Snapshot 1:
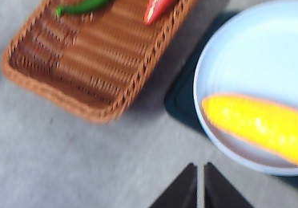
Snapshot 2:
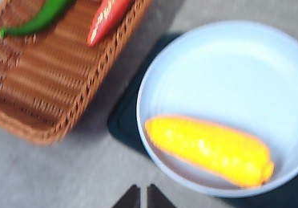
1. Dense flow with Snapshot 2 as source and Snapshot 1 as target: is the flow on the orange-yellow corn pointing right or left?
Right
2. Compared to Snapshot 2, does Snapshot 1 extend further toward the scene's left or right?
Left
